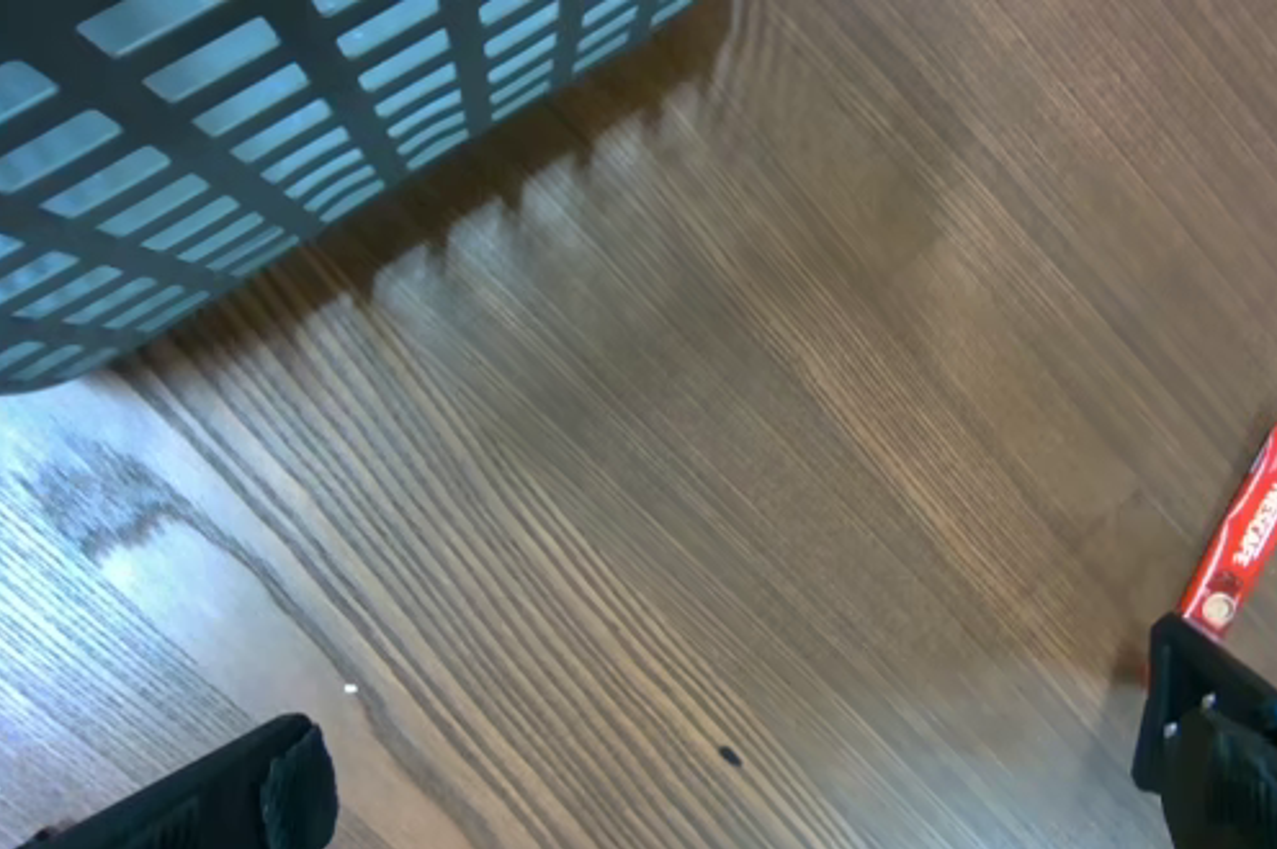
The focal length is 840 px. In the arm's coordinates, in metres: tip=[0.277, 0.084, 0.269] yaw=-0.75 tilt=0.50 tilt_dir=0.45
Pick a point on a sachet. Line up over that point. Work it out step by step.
Sachet: at (1252, 526)
Going straight down, the gripper lands at: (620, 542)
Offset right in the image ≈ 0.324 m
Offset up in the image ≈ 0.008 m
Image right, in the arm's axes = (cos(yaw), sin(yaw)) = (cos(-0.75), sin(-0.75)) = (0.732, -0.682)
Image up, in the arm's axes = (-sin(yaw), cos(yaw)) = (0.682, 0.732)
Move = offset right * image right + offset up * image up = 0.324 * (0.732, -0.682) + 0.008 * (0.682, 0.732) = (0.243, -0.215) m
Goal = tip + move = (0.277, 0.084) + (0.243, -0.215) = (0.520, -0.131) m
Length of the move = sqrt(0.243^2 + (-0.215)^2) = 0.324 m
Lined up before the move (within 0.02 m)? 0.324 >= 0.02, so no
